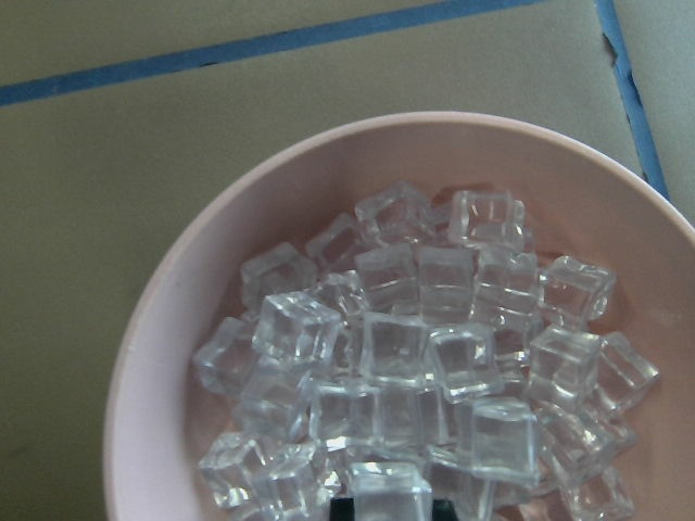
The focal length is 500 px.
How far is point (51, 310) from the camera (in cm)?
24.3
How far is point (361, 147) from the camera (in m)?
0.163
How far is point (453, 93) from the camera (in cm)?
26.1
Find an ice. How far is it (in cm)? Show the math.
Location: (280, 270)
Edge pixels: (242, 287), (309, 259)
Size in the image = √((309 - 242)² + (287 - 259)²) = 73 px
Real size ≈ 2.9 cm
Depth = focal length × real size / size in the image = 500 × 2.9 / 73 = 19.9 cm
